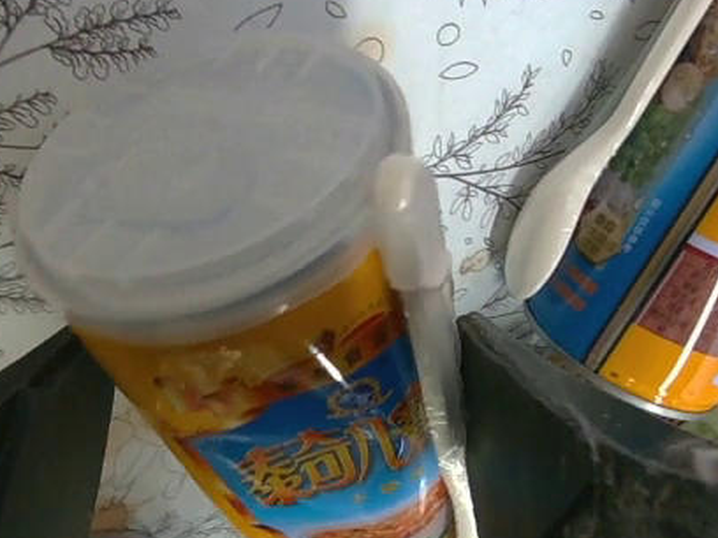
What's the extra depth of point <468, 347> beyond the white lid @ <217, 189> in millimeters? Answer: 27 mm
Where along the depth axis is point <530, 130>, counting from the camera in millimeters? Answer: 201 mm
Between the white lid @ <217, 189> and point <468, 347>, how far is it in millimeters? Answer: 58 mm
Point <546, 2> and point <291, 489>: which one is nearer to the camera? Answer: point <291, 489>
